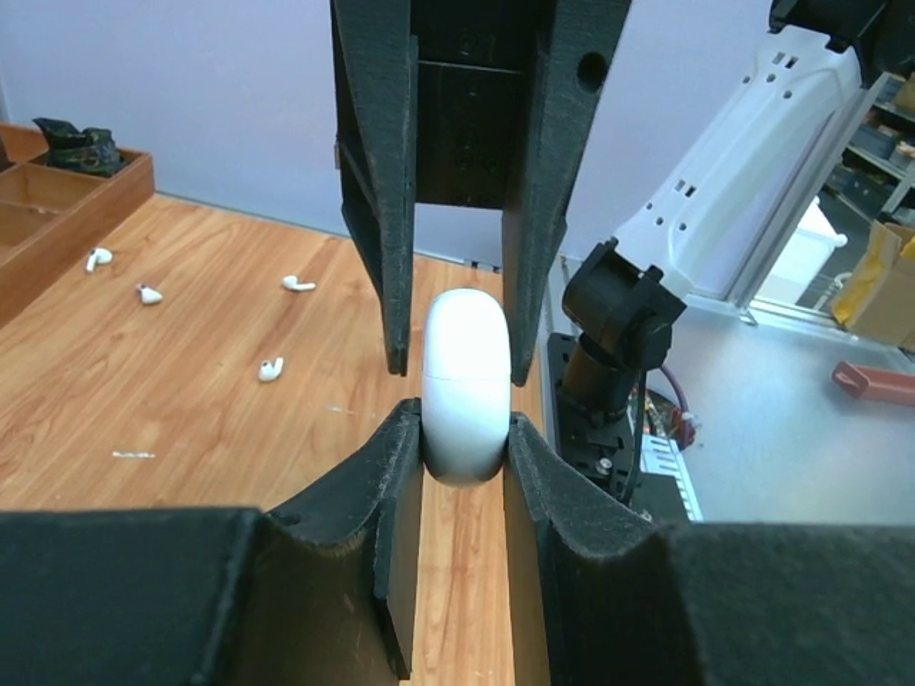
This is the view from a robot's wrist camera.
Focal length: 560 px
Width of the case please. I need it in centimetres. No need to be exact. 2
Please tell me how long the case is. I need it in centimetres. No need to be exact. 5
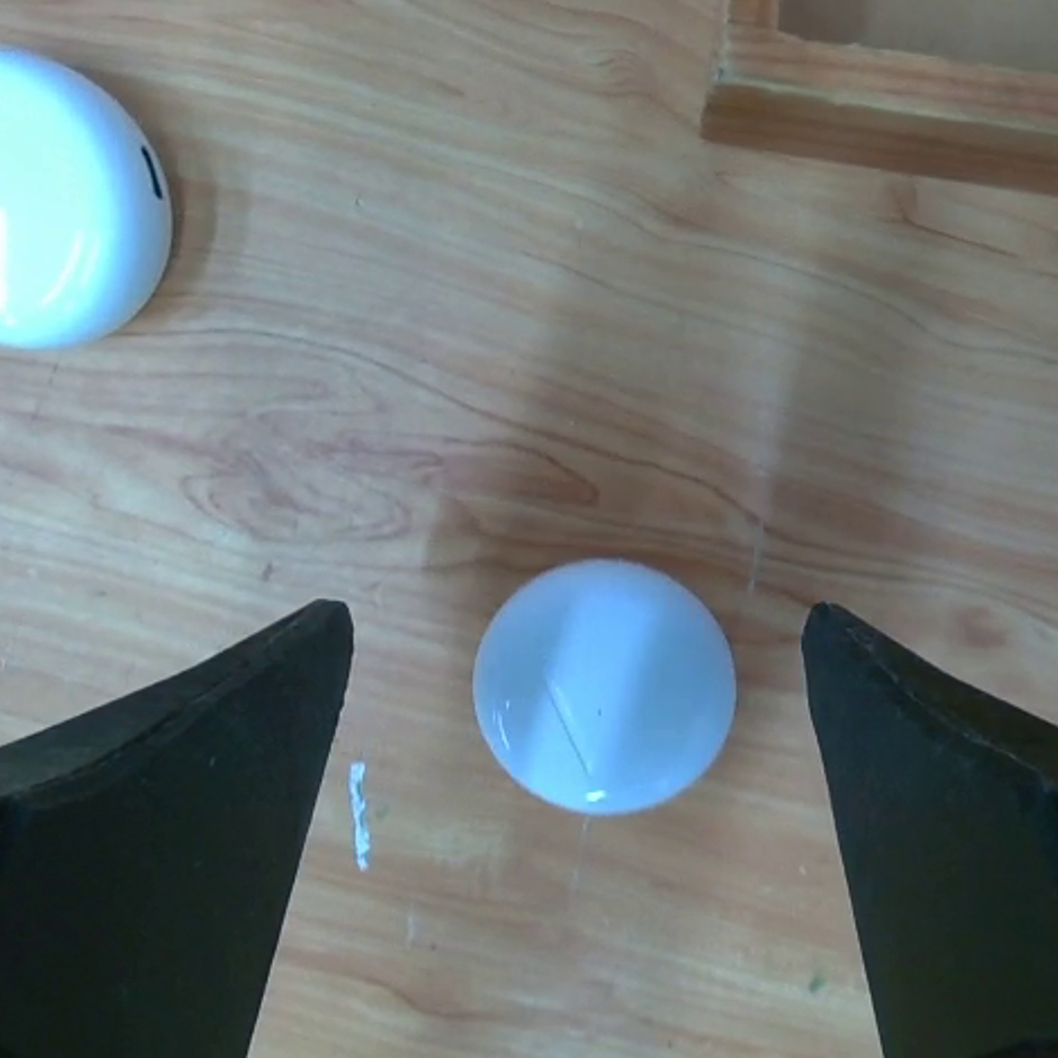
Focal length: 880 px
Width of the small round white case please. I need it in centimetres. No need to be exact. 5
